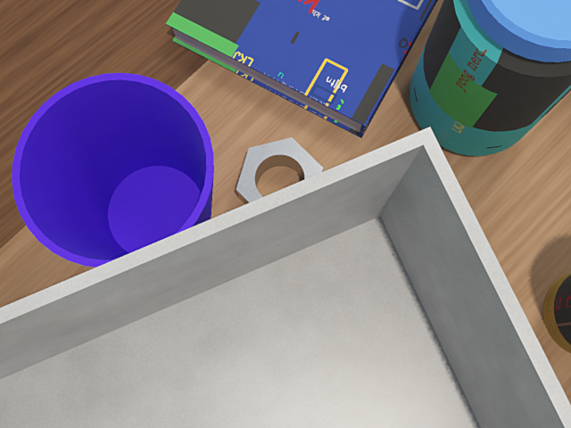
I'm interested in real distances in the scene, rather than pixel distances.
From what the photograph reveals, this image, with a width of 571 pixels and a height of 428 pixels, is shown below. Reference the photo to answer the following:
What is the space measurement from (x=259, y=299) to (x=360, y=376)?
63 millimetres

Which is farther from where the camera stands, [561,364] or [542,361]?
[561,364]

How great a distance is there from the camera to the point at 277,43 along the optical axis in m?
0.34

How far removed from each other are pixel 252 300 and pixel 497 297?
14.5cm

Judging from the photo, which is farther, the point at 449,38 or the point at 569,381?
the point at 569,381

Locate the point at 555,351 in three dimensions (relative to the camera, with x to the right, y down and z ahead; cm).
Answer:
(13.4, 6.8, 32.8)

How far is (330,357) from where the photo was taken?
1.070 feet

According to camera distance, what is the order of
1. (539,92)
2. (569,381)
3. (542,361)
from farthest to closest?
(569,381)
(539,92)
(542,361)

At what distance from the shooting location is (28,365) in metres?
0.32

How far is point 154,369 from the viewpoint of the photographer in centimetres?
32.6

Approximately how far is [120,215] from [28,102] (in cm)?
8.5

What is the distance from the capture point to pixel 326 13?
13.66 inches

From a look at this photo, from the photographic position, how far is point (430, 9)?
1.148ft

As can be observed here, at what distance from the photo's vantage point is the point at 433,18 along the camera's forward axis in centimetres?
36.7

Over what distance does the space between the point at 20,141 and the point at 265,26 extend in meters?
0.14

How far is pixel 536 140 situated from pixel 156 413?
0.24m

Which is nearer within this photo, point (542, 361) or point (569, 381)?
point (542, 361)

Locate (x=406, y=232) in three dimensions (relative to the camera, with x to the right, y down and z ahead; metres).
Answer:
(0.055, 0.008, 0.301)

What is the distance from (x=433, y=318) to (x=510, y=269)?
51mm

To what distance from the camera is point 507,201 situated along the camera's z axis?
34.4 cm

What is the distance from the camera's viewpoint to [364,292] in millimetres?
333

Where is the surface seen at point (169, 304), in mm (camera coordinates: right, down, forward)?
(-57, 45, 326)

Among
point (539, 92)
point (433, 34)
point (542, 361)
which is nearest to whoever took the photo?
point (542, 361)
